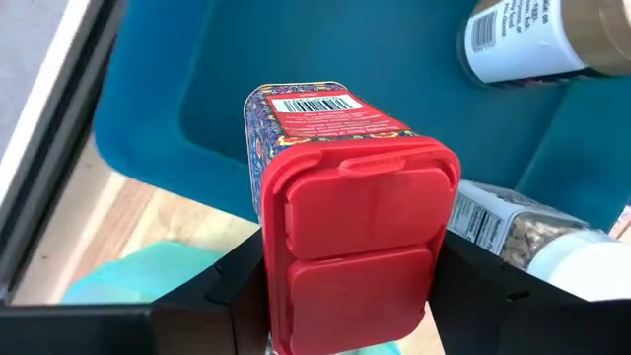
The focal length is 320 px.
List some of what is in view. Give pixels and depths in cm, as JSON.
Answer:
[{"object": "red-lidded spice tin", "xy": [345, 187], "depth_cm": 6.3}]

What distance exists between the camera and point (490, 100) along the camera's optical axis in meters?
0.209

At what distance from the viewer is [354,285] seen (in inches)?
2.95

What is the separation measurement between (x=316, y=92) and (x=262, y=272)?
2.38 inches

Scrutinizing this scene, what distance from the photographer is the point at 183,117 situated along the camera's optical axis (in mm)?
205

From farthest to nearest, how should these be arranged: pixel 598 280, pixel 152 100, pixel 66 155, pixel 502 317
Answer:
1. pixel 66 155
2. pixel 152 100
3. pixel 598 280
4. pixel 502 317

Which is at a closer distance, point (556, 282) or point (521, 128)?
point (556, 282)

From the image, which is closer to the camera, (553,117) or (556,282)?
(556,282)

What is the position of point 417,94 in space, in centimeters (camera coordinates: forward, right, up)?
(20.7, 6.5, 5.6)

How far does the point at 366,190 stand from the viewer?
0.064 metres

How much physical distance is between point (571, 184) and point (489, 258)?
0.157 metres

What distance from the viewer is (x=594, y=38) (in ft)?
0.384

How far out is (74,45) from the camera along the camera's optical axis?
18.0 centimetres

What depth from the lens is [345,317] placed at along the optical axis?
79mm

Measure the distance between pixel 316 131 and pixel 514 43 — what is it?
0.441 ft

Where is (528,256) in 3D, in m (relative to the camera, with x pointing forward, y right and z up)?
(0.130, 0.086, -0.031)

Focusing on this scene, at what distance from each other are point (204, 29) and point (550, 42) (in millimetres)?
180

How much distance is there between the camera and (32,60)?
0.196 metres
